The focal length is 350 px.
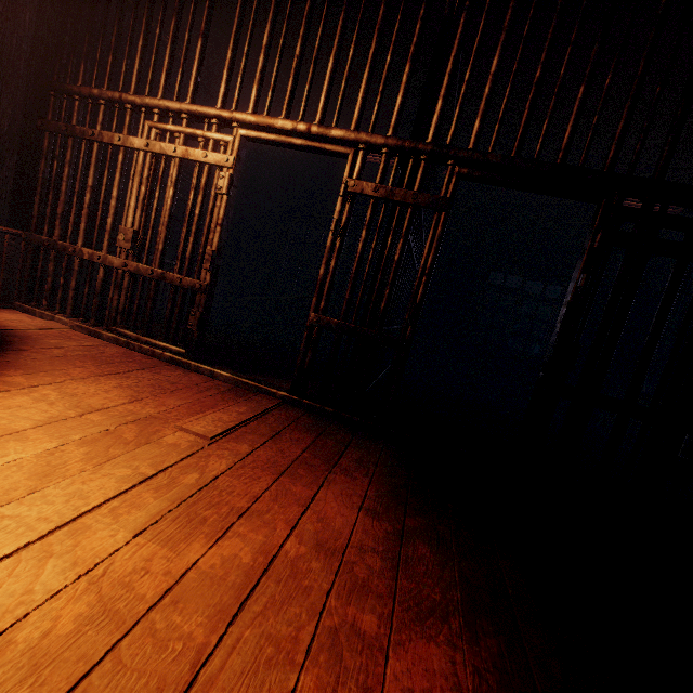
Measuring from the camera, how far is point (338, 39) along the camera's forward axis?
2939 millimetres

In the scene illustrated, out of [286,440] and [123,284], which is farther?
[123,284]

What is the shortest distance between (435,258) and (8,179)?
4397 millimetres

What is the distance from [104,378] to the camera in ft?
8.71

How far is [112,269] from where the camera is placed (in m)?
4.93

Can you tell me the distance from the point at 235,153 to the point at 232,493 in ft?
9.68

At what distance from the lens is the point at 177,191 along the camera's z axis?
3424 mm

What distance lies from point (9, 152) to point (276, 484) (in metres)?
4.40

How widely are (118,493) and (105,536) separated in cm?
26

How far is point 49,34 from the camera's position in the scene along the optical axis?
3555 millimetres

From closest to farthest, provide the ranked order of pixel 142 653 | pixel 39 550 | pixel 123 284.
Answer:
pixel 142 653 → pixel 39 550 → pixel 123 284

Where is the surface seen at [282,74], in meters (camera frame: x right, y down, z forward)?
(-0.93, -3.93, 5.00)

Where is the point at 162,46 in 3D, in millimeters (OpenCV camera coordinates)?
(-2514, -4116, 4746)

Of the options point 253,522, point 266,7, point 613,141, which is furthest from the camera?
point 266,7

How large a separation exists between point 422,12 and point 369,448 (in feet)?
11.5

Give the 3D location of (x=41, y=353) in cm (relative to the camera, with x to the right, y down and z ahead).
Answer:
(-248, 6, 281)

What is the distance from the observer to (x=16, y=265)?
3.82 meters

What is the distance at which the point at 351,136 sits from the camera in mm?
2900

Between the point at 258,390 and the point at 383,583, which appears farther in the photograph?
the point at 258,390

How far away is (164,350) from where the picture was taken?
3.54 meters

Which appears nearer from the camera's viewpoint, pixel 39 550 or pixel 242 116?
pixel 39 550

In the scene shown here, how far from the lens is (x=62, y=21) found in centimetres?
356

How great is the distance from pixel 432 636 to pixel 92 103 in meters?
5.14
